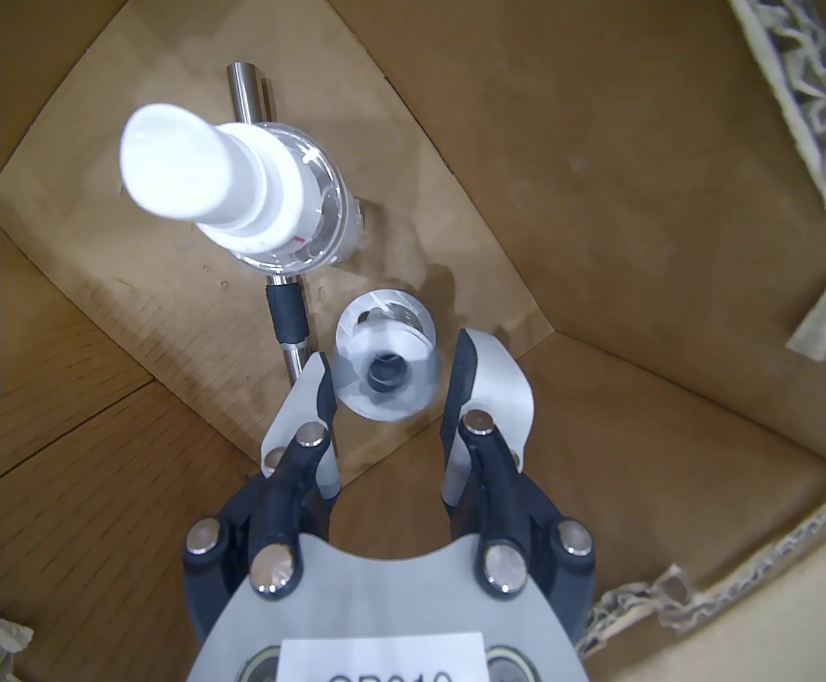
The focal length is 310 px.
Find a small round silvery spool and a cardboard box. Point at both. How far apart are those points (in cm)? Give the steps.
Small round silvery spool: pixel (387, 377), depth ≈ 14.4 cm
Cardboard box: pixel (581, 194), depth ≈ 9.1 cm
Gap across the image ≈ 8.7 cm
Depth gap = 14.4 − 9.1 = 5.3 cm
Distance = √(gap across the image² + depth gap²) = √(8.7² + 5.3²) = 10.2 cm
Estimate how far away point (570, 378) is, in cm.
16.5
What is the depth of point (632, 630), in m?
0.080
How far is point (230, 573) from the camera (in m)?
0.063
